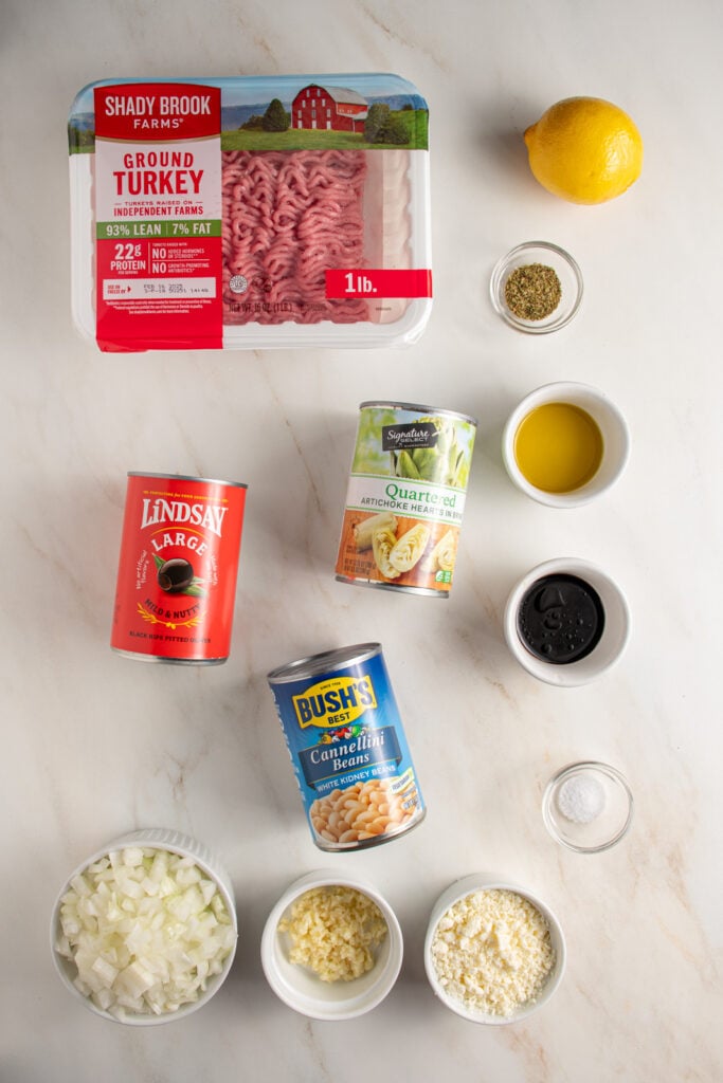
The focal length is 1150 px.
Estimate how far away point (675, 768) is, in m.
0.740
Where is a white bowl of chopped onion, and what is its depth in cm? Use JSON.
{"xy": [145, 929], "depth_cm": 66.7}
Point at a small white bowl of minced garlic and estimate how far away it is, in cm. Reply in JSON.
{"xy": [331, 947], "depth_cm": 69.9}
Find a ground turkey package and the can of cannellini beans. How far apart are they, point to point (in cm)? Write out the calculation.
Ground turkey package: pixel (251, 214), depth: about 68.3 cm
Can of cannellini beans: pixel (348, 748), depth: about 65.3 cm
Difference across the image: about 31.8 cm
Depth difference = 68.3 - 65.3 = 3.0 cm
Distance = sqrt(difference across the image^2 + depth difference^2) = sqrt(31.8^2 + 3.0^2) = 31.9 cm
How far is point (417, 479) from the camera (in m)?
0.653
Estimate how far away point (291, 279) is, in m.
0.684
